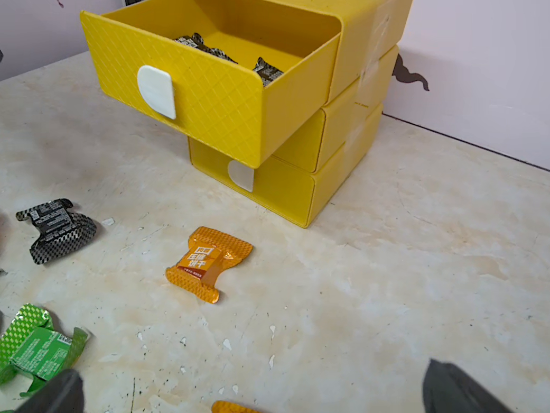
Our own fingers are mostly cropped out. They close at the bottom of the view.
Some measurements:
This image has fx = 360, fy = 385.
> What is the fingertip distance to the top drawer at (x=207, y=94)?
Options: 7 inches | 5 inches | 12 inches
7 inches
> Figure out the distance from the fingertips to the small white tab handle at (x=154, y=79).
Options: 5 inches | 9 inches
9 inches
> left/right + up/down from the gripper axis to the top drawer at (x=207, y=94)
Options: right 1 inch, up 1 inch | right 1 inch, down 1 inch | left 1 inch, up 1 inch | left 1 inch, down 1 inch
left 1 inch, up 1 inch
